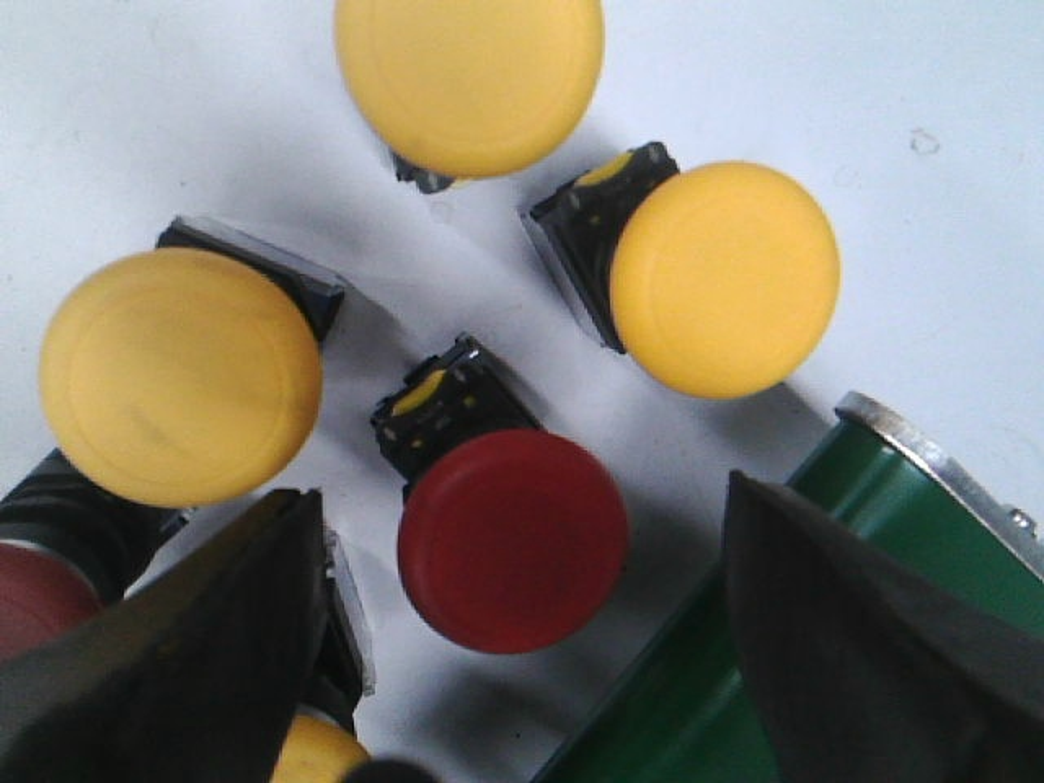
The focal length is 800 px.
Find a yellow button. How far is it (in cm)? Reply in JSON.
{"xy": [726, 265], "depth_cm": 12.7}
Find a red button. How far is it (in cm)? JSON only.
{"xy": [513, 534], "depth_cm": 12.9}
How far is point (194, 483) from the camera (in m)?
0.119
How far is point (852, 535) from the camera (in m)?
0.098
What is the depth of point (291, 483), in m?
0.198
